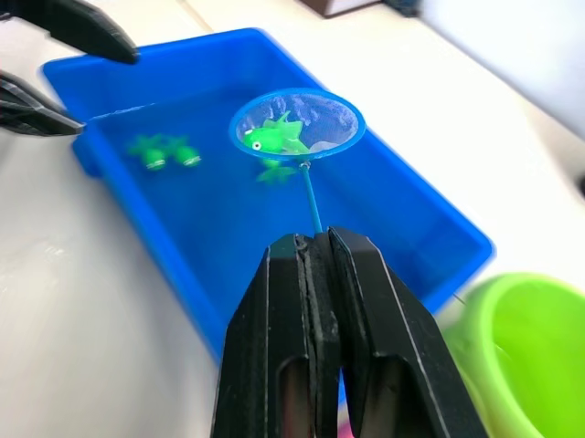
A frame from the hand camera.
Operator: Give the depth of the spot at pixel 53,197 relative to the camera. No need to be exact. Write numbers in words.
Robot: Twenty-eight centimetres.
Operator: Which is nearer to the camera, would you say: the spot at pixel 555,267 or the spot at pixel 368,258?
Robot: The spot at pixel 368,258.
Operator: Quick one: depth of the spot at pixel 533,147? No need to be exact. Write numbers in words.
Robot: Forty-seven centimetres.
Operator: From where the camera is, is the spot at pixel 265,122 the more distant one compared to the spot at pixel 433,235?
Robot: No.
Operator: How far away does the spot at pixel 25,238 sit from the point where this was shot? No need to be exact. Write numbers in words.
Robot: Twenty-six centimetres.
